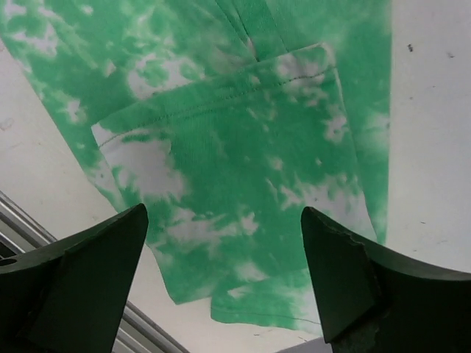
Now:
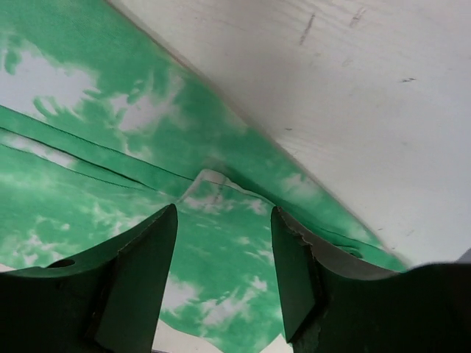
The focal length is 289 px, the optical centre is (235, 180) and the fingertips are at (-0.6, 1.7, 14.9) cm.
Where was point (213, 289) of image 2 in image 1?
[200, 200]
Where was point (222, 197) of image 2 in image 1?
[321, 80]
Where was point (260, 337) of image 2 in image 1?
[210, 284]
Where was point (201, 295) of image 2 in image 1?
[184, 198]
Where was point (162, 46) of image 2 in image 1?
out of view
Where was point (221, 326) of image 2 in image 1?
[183, 246]
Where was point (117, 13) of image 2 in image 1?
out of view
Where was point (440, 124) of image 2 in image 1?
out of view
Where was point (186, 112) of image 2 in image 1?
out of view
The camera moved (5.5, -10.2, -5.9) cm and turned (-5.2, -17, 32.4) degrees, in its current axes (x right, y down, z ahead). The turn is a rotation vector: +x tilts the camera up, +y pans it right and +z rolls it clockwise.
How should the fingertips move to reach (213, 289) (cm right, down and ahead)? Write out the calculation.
In image 1: (200, 200)
Lens distortion: small
Corrected for the turn = (200, 200) rotated by (5.2, 17, -32.4) degrees = (291, 167)
Parallax in y = 167 − 289 = -122 px
Pixels from centre = 167 − 180 = -13 px
Depth = (focal length × move down − pixels from centre × move ahead) / parallax = (289 × (-10.2) − (-13) × (-5.9)) / (-122) = (-2947.8 − 76.7) / (-122) = -3024.5 / (-122) = 24.8 cm
Right of the camera = (x − centre x) × depth / focal length = (213 − 235) × 24.8 / 289 = -1.9 cm
Down from the camera = (y − centre y) × depth / focal length = (289 − 180) × 24.8 / 289 = 9.4 cm
Offset = (right, down, depth) − fingertips = (-1.9, 9.4, 24.8) − (-0.6, 1.7, 14.9) = (-1.3, 7.7, 9.9) cm
Between the fingers? no
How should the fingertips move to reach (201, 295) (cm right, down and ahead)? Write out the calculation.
In image 1: (184, 198)
Lens distortion: small
Corrected for the turn = (184, 198) rotated by (5.2, 17, -32.4) degrees = (276, 174)
Parallax in y = 174 − 295 = -121 px
Pixels from centre = 174 − 180 = -6 px
Depth = (focal length × move down − pixels from centre × move ahead) / parallax = (289 × (-10.2) − (-6) × (-5.9)) / (-121) = (-2947.8 − 35.4) / (-121) = -2983.2 / (-121) = 24.7 cm
Right of the camera = (x − centre x) × depth / focal length = (201 − 235) × 24.7 / 289 = -2.9 cm
Down from the camera = (y − centre y) × depth / focal length = (295 − 180) × 24.7 / 289 = 9.8 cm
Offset = (right, down, depth) − fingertips = (-2.9, 9.8, 24.7) − (-0.6, 1.7, 14.9) = (-2.3, 8.1, 9.8) cm
Between the fingers? no
